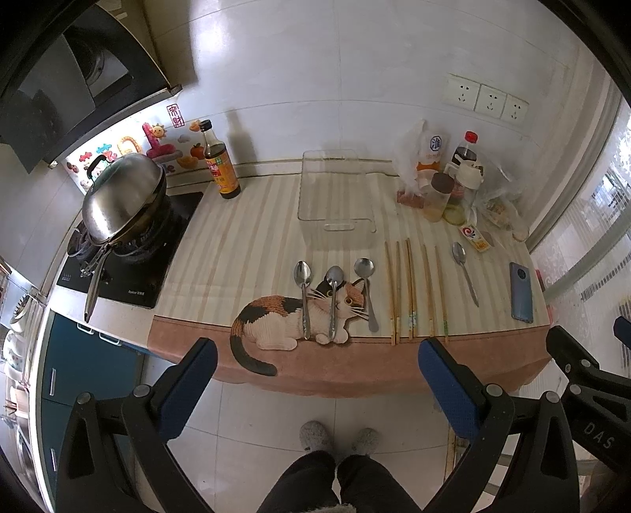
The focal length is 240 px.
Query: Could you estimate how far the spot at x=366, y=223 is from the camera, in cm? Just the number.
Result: 44.0
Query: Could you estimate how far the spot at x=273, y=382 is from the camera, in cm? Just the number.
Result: 41.4
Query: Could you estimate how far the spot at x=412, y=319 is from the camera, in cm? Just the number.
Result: 42.4
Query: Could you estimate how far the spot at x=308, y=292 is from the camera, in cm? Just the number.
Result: 47.1
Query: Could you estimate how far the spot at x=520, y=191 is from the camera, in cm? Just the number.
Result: 45.6
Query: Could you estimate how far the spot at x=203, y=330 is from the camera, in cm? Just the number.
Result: 43.7
